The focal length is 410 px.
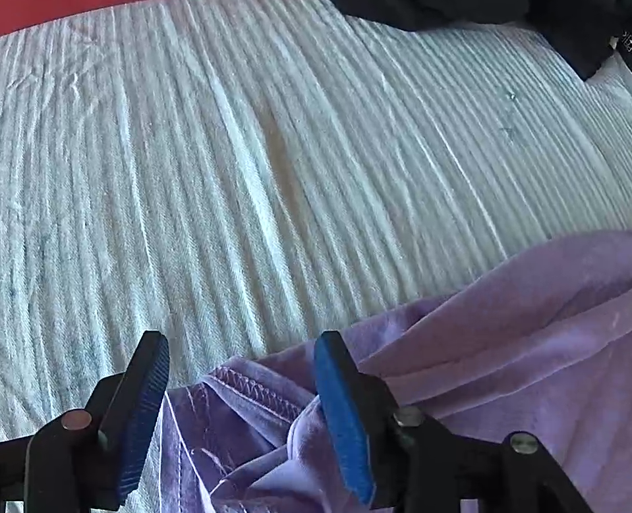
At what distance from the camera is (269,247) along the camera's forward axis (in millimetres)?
167

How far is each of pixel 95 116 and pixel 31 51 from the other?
0.09 m

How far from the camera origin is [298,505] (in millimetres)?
119

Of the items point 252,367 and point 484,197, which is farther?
point 484,197

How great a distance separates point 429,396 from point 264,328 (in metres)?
0.07

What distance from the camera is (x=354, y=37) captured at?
9.16 inches

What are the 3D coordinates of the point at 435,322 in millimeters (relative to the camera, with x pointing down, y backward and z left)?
(27, -160, -49)

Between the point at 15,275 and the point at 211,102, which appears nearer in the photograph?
the point at 15,275

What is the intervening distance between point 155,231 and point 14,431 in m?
0.10

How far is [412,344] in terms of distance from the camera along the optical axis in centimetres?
15.5

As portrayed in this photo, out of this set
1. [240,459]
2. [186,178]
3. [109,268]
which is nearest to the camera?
[240,459]

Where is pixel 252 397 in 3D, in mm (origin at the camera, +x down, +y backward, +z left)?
(50, -136, 21)

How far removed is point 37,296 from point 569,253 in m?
0.26

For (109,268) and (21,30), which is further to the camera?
(21,30)

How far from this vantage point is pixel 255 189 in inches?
6.92

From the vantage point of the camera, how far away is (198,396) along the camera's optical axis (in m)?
0.13

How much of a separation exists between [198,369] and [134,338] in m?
0.03

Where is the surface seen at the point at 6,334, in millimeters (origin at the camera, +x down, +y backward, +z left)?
(34, -129, 124)

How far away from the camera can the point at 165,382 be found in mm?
105

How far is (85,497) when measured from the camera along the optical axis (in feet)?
0.18

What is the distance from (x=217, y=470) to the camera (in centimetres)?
12.4

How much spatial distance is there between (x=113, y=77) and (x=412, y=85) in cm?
17.3

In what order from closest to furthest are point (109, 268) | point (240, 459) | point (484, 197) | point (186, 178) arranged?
point (240, 459)
point (109, 268)
point (186, 178)
point (484, 197)
